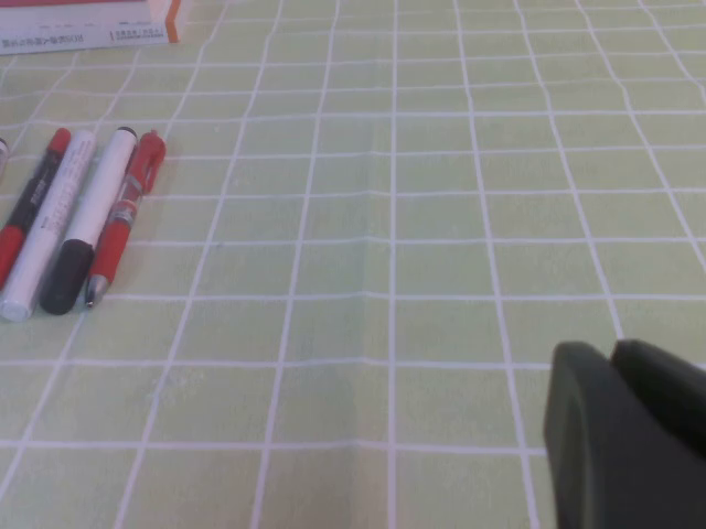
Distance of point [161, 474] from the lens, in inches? about 9.7 inches
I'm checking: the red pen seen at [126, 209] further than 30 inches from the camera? no
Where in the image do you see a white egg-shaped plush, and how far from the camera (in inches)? no white egg-shaped plush visible
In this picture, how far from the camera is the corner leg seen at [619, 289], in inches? corner leg not visible
